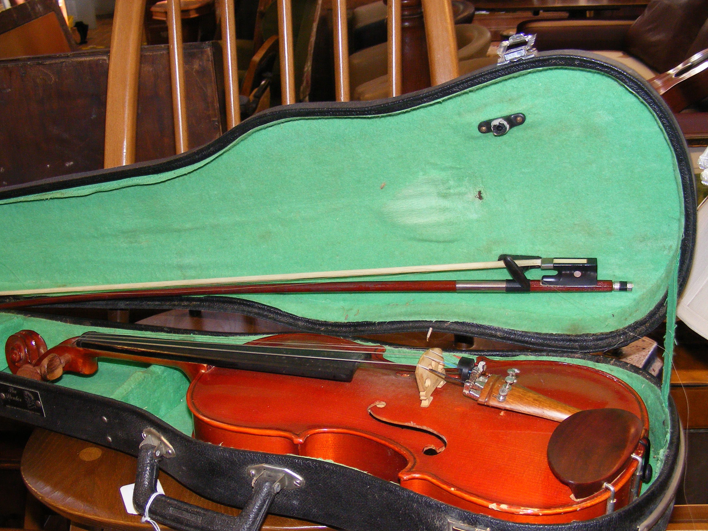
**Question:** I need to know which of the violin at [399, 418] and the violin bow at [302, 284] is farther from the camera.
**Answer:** violin bow

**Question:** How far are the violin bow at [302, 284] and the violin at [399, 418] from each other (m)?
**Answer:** 0.193

